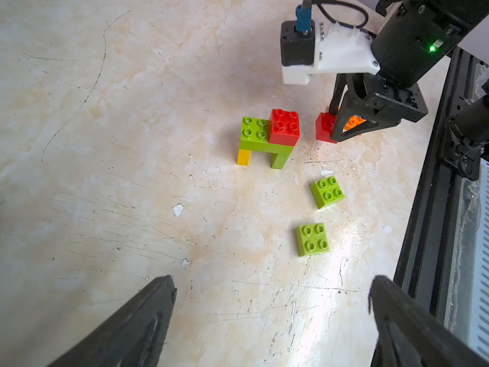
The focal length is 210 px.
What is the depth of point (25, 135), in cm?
24.7
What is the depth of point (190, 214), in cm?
24.8
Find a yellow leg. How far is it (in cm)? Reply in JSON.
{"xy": [244, 157], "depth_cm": 27.4}
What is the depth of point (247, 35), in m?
0.41
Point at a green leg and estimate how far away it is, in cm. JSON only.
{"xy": [279, 160], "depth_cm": 28.0}
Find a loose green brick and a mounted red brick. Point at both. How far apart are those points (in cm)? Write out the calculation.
Loose green brick: at (327, 191), depth ≈ 27.7 cm
Mounted red brick: at (284, 126), depth ≈ 23.9 cm
Difference in the image plane ≈ 9.3 cm
Depth difference = 27.7 - 23.9 = 3.8 cm
Total distance = sqrt(difference in the image plane^2 + depth difference^2) = sqrt(9.3^2 + 3.8^2) = 10.0 cm
